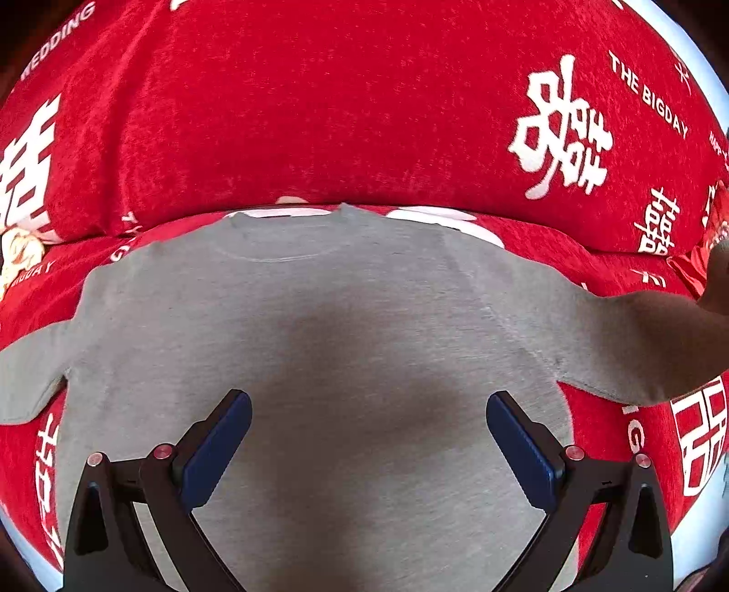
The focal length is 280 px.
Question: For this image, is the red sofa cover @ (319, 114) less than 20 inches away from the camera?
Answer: Yes.

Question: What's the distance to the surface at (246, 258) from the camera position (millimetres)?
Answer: 244 millimetres.

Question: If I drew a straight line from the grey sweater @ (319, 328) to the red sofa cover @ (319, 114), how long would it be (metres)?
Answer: 0.200 metres.

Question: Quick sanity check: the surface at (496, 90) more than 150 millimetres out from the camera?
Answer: Yes.

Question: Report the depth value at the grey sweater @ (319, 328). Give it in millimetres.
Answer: 197 millimetres.

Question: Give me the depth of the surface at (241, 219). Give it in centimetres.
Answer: 28.4 centimetres.

